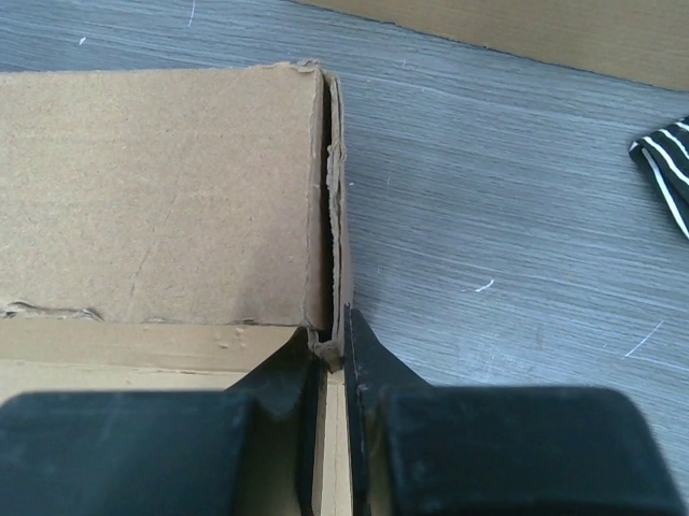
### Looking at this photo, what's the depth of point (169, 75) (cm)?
9 cm

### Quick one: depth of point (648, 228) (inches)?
9 in

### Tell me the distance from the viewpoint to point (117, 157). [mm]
90 mm

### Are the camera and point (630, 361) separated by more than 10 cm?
Yes

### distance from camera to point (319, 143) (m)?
0.09 m

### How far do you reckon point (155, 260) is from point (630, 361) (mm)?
264 mm

